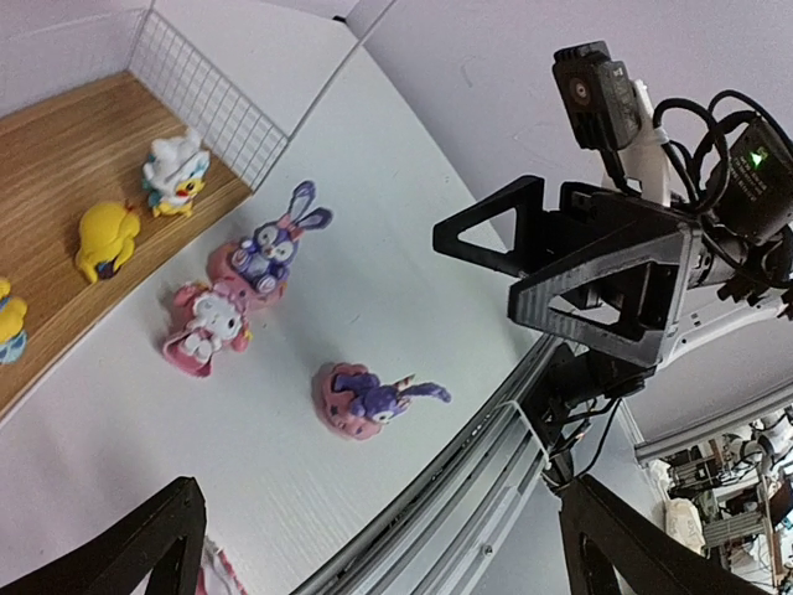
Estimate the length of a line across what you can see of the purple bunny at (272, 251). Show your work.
Real span: about 7.7 cm
Opposite edges: (245, 278), (317, 208)
Apparent span = sqrt((317 - 245)^2 + (278 - 208)^2) = 100 px
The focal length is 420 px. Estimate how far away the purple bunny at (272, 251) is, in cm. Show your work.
Depth = focal length * real span / apparent span = 420 * 7.7 / 100 = 32.3 cm
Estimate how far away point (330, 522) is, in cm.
27.3
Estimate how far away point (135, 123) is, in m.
0.304
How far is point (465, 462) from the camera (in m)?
0.378
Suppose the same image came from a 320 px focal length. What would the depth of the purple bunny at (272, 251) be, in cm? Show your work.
Depth = focal length * real span / apparent span = 320 * 7.7 / 100 = 24.6 cm
